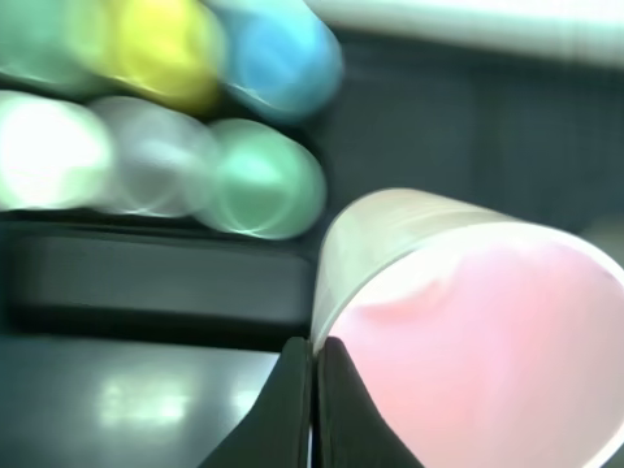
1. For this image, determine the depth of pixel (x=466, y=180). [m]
0.395 m
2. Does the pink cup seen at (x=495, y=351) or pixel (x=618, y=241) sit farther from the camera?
Pixel (x=618, y=241)
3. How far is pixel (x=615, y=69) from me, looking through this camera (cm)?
37.5 cm
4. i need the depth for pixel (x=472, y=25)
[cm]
33.8 cm
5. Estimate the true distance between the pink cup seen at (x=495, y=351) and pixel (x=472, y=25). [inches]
11.4 in
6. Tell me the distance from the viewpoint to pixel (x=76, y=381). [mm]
343 mm
